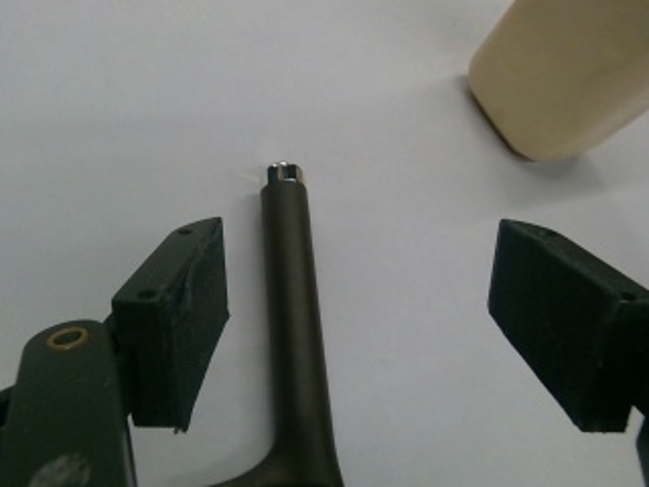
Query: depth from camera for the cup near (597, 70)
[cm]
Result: 21.3 centimetres.
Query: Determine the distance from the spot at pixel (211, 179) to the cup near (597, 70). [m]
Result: 0.190 metres.
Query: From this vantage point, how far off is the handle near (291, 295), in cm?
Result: 16.1 centimetres.
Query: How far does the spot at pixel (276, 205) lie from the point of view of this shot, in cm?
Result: 17.6 centimetres.
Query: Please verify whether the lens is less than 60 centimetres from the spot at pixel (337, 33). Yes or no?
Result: Yes.
